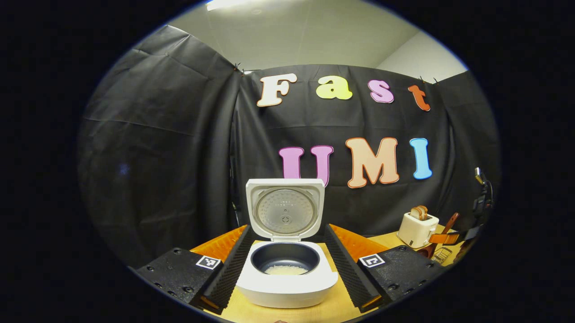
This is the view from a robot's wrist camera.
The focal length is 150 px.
Q: How far away does the spot at (179, 172) sit from the point where this was shot in inches? Just the number.
A: 18.2
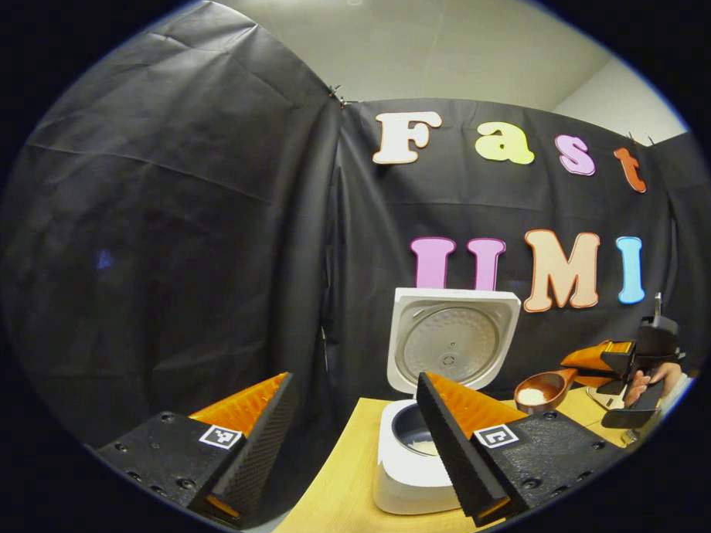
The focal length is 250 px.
Q: How far away does the spot at (292, 362) sit from the point where this was shot in inches? Just the number.
A: 25.5
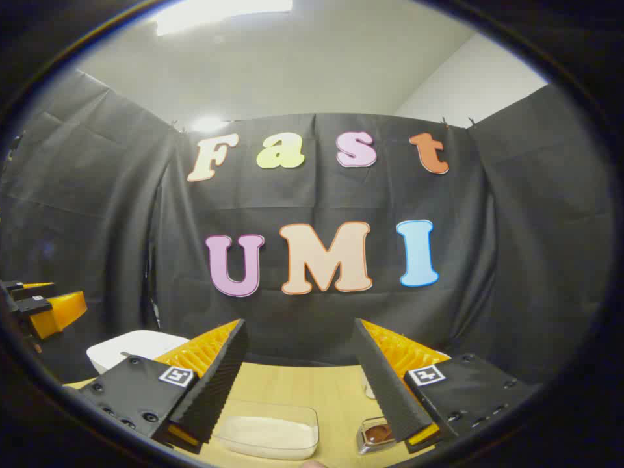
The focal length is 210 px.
Q: How far away does the spot at (355, 304) sit from the point where this was shot in inches? Just the number.
A: 30.9
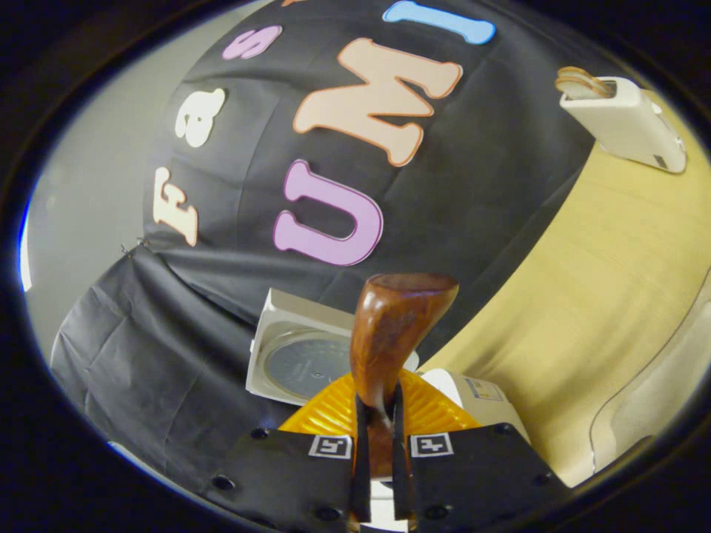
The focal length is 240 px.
Q: How far away does the spot at (308, 246) sit from the point where this was shot in inches? Just the number.
A: 25.3
